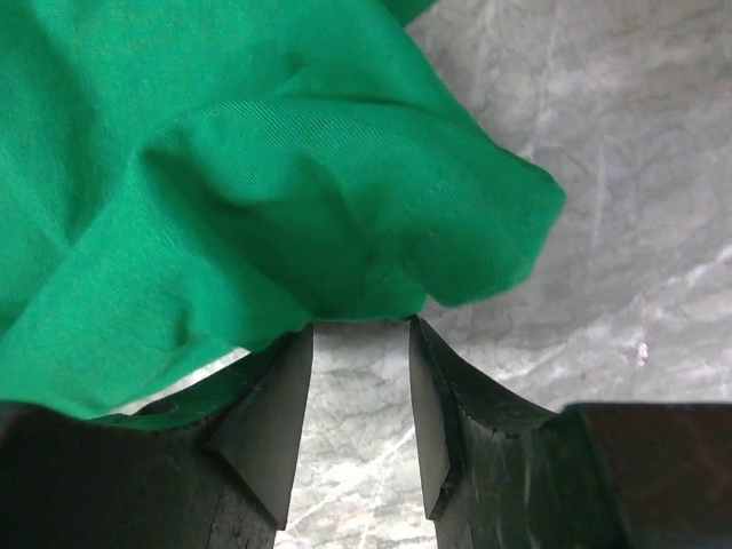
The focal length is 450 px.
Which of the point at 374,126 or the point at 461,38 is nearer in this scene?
the point at 374,126

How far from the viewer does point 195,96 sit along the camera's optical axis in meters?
0.123

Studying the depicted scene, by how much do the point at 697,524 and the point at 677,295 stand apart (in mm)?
145

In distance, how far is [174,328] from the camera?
0.377 feet

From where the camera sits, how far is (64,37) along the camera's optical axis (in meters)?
0.117

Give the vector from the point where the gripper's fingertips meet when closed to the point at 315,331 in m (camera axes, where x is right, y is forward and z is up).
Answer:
(-0.015, 0.005, -0.002)

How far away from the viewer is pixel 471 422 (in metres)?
0.065

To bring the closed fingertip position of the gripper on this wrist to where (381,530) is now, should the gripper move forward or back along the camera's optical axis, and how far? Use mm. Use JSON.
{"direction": "forward", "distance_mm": 42}

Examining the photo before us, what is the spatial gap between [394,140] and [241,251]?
45 millimetres

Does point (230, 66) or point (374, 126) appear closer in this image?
point (374, 126)

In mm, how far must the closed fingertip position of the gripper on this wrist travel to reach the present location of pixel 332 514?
93

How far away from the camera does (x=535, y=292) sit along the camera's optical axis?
148mm

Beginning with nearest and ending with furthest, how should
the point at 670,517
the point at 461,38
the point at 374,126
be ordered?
the point at 670,517 → the point at 374,126 → the point at 461,38

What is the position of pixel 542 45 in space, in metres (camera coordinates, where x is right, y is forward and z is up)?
(0.045, 0.120, 0.061)

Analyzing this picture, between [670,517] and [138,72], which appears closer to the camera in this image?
[670,517]

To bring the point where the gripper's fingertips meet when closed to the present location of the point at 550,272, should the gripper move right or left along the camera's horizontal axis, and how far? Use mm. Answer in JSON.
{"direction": "right", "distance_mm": 62}

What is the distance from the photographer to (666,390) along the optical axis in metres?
0.163

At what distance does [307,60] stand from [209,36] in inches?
1.14

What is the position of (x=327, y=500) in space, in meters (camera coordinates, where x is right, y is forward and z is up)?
(-0.020, 0.185, -0.094)

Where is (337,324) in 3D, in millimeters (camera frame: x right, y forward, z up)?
(-13, 153, -18)

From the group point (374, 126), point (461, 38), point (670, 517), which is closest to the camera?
point (670, 517)

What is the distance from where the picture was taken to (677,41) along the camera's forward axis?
120 millimetres

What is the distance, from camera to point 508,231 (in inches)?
4.27

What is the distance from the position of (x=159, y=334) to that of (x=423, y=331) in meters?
0.070

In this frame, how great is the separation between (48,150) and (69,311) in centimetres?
4.5

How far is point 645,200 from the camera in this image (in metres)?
0.136
